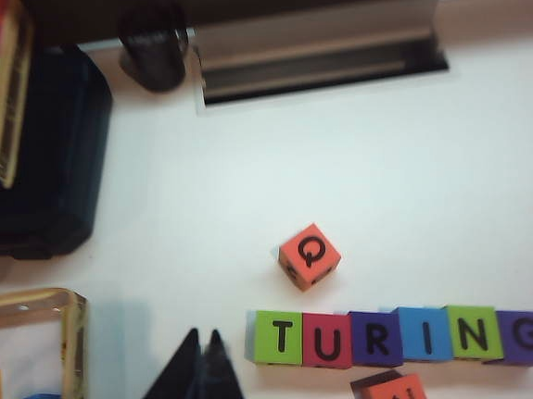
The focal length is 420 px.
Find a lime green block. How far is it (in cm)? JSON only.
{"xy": [278, 330], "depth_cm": 44.6}
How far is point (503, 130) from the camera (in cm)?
58.4
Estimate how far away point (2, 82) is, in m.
0.498
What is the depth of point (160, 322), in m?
0.505
